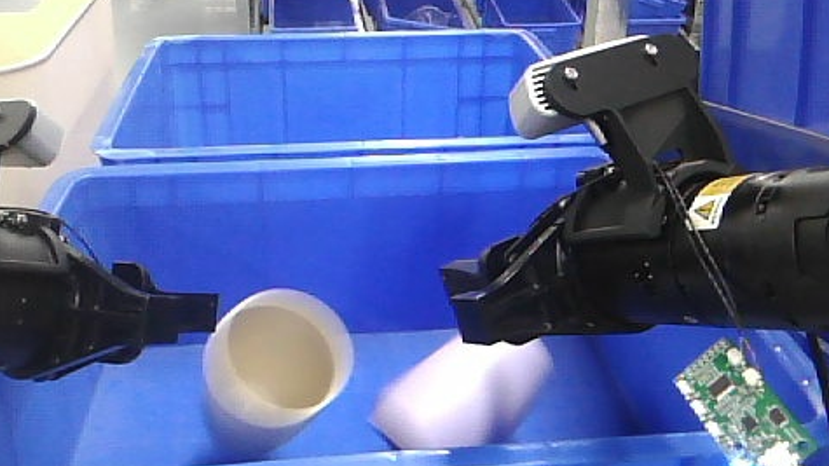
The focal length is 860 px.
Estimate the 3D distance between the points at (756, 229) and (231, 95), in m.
0.76
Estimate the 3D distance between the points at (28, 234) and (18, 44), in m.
0.69
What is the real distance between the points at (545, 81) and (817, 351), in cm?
16.9
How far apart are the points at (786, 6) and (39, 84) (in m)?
0.68
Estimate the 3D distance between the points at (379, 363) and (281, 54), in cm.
41.4
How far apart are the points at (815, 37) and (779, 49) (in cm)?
7.0
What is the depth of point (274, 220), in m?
0.66
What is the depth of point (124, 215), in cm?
64.3
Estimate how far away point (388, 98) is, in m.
0.99
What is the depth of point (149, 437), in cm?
60.8
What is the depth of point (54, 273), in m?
0.38
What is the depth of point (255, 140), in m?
1.01
